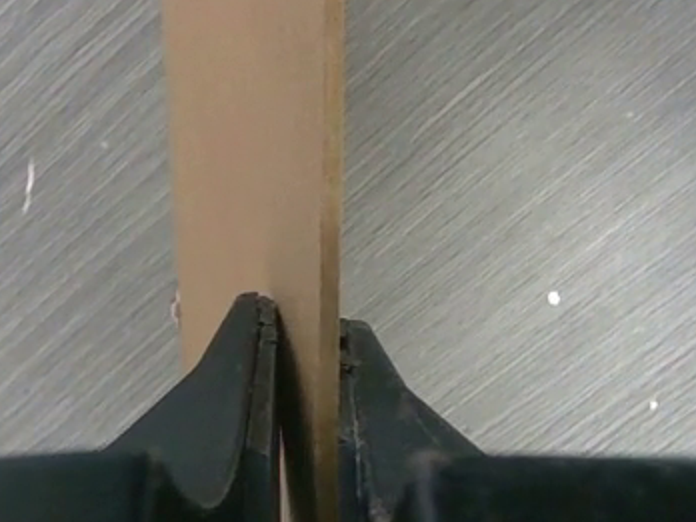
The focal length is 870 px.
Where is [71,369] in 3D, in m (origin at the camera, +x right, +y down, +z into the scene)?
(-0.131, 0.051, 0.408)

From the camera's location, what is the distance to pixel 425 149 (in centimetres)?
36.6

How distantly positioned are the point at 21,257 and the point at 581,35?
26.9 cm

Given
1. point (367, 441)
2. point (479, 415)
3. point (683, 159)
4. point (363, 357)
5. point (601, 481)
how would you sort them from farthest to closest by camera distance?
point (479, 415), point (683, 159), point (363, 357), point (367, 441), point (601, 481)

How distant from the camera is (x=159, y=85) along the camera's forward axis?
37.9 cm

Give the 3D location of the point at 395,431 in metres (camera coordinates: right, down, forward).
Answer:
(0.005, 0.018, 0.093)

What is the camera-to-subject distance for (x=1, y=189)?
0.398 meters

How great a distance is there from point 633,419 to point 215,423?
0.317 metres

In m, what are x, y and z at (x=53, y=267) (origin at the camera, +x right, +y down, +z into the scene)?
(-0.137, 0.003, 0.400)

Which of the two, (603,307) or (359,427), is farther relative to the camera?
(603,307)

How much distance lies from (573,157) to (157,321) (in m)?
0.198

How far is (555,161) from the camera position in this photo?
36.1cm

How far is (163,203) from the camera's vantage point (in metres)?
0.388

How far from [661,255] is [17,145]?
28.9cm

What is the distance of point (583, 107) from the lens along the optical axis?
1.166 feet

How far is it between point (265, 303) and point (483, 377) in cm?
26.0

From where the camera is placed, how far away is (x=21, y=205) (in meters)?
0.397

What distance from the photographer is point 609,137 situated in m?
0.356

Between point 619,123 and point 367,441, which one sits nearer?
point 367,441

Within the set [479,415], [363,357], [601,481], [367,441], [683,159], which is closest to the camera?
[601,481]

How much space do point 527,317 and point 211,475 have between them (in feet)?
1.010

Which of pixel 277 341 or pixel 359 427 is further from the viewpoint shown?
pixel 277 341

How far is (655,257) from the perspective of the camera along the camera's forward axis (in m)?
0.362
